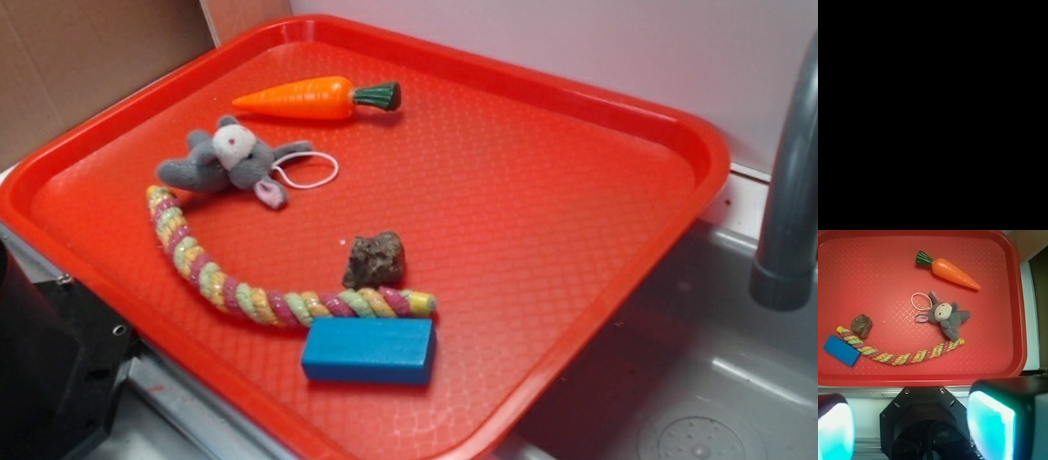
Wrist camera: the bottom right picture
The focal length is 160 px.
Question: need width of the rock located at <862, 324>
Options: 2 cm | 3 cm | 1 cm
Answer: 3 cm

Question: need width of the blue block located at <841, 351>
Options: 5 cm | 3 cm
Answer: 3 cm

